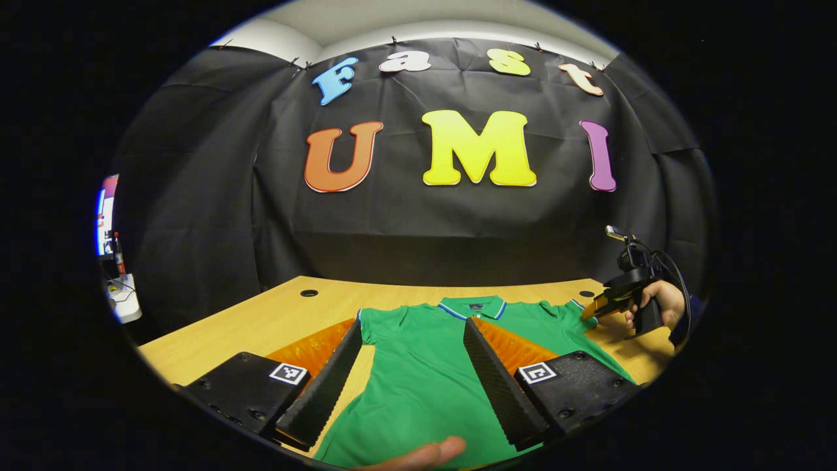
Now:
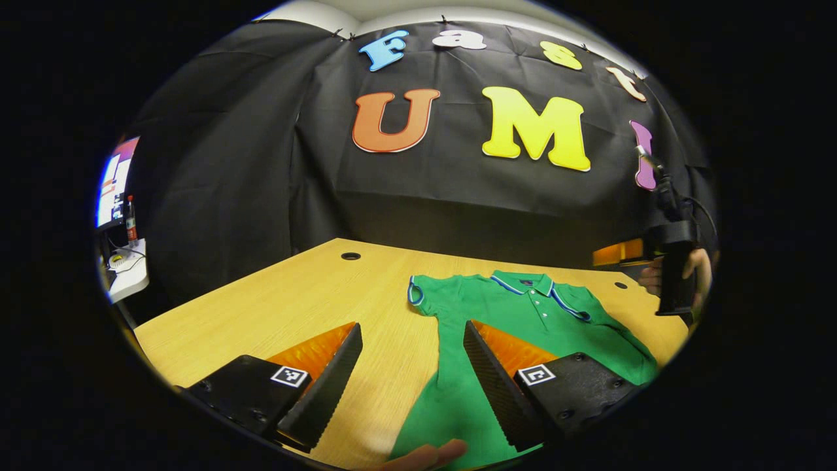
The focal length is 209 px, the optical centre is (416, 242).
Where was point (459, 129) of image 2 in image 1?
[401, 161]
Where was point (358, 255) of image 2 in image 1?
[316, 292]
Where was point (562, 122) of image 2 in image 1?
[504, 138]
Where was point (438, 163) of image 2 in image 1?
[382, 198]
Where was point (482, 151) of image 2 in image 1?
[424, 181]
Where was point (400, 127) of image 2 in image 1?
[347, 164]
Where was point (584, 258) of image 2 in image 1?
[538, 276]
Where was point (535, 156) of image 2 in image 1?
[476, 179]
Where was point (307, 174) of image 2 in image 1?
[268, 215]
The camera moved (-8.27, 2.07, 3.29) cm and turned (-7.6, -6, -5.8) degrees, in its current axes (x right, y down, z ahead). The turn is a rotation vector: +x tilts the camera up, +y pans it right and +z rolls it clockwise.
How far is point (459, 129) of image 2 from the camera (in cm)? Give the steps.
Match in image 1: (401, 161)
Lens distortion: too large to triangulate
Depth by eye ~ 52.8 cm
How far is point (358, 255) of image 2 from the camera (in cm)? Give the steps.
Match in image 1: (316, 292)
Lens distortion: too large to triangulate
Depth by eye ~ 53.7 cm
